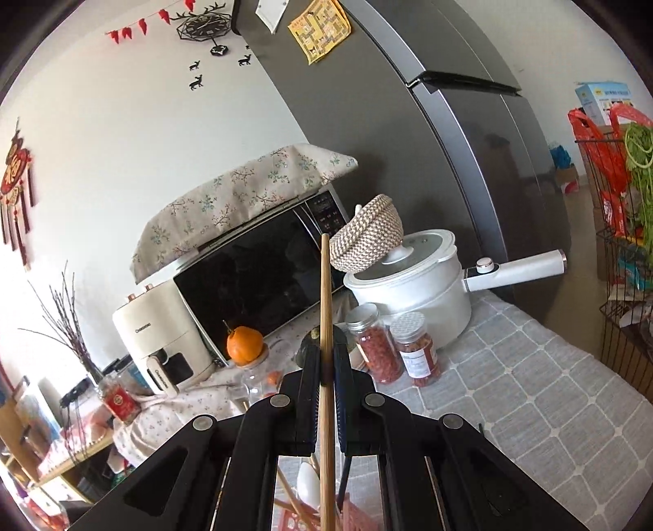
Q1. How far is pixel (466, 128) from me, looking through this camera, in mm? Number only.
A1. 395

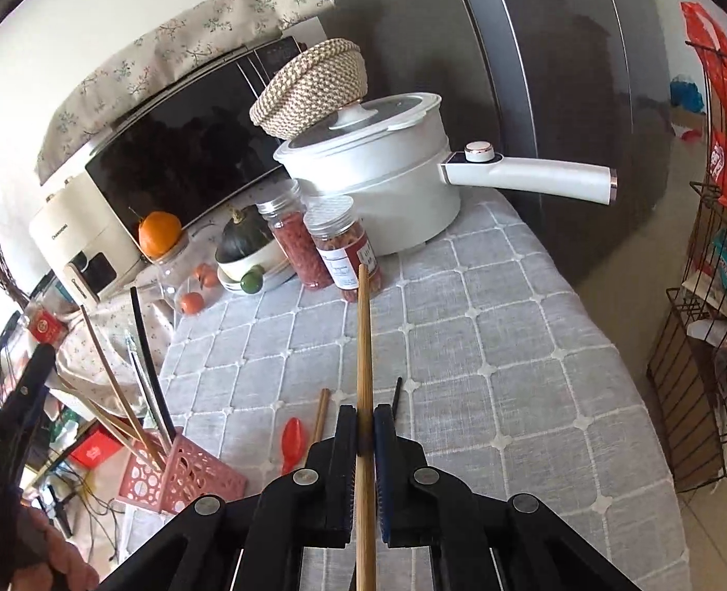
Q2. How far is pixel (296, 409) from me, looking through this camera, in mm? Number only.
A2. 313

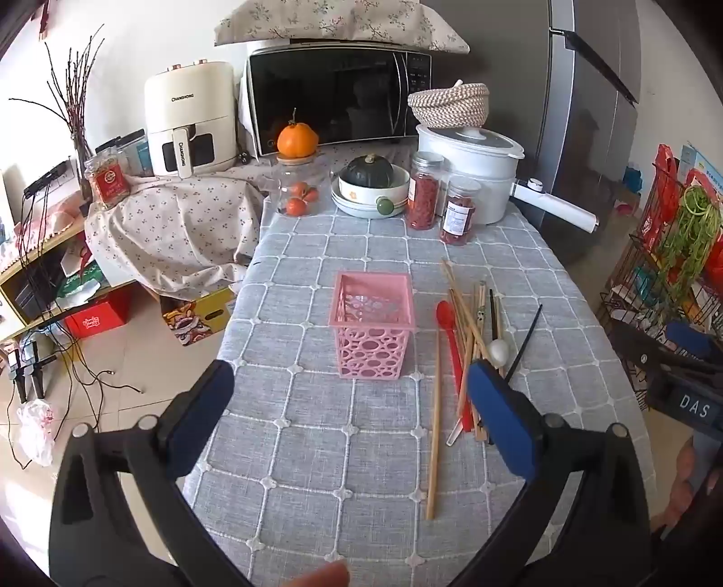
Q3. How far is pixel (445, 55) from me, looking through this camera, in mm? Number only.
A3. 646

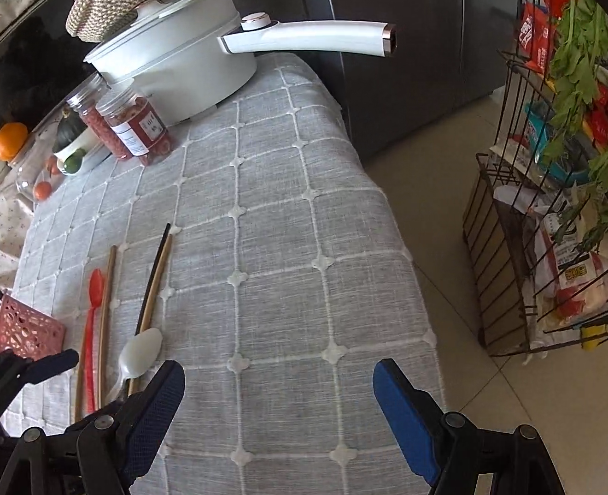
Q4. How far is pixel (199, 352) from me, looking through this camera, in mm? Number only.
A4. 205

